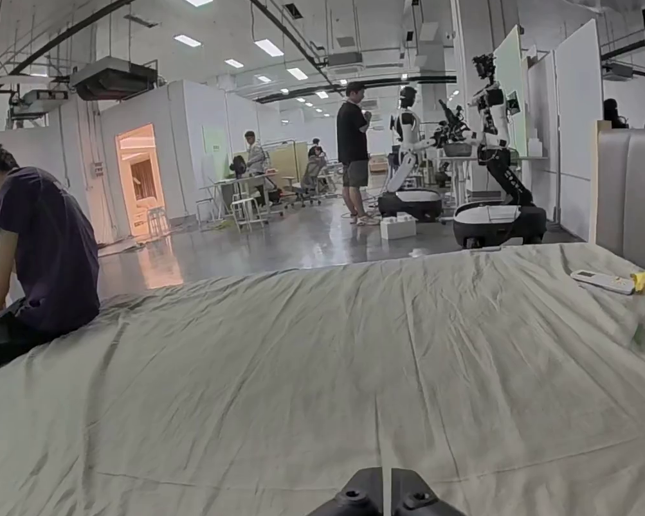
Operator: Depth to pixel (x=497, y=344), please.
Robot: Approx. 48.8 cm
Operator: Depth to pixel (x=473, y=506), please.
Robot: Approx. 24.2 cm
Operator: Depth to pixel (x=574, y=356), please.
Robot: Approx. 41.0 cm
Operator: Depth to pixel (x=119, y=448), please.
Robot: Approx. 39.2 cm
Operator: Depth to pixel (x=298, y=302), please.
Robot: Approx. 79.2 cm
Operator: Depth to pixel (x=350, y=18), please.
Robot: Approx. 656.6 cm
